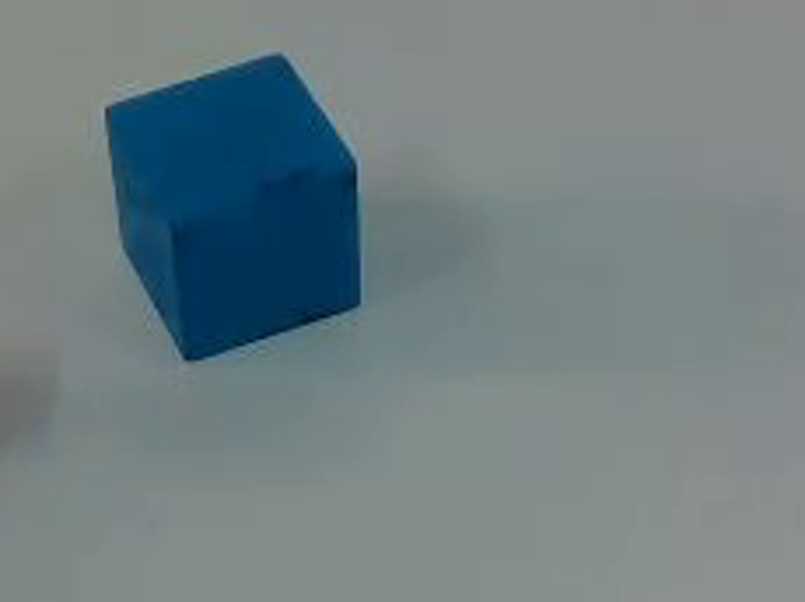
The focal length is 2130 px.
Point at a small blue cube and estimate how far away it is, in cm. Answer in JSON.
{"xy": [232, 173], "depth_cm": 51.6}
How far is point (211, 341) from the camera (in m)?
0.542
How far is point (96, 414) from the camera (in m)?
0.537
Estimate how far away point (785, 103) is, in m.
0.592
